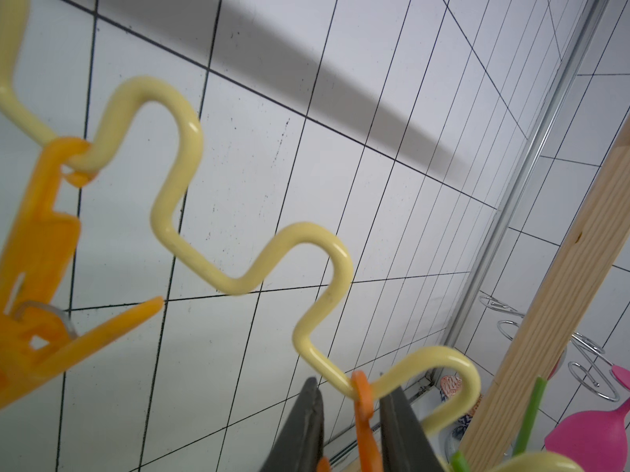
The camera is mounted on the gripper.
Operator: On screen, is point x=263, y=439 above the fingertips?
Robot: no
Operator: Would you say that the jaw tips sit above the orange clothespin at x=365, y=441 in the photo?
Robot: yes
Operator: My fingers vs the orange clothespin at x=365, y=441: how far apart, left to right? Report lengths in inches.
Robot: 0.2 in to the right
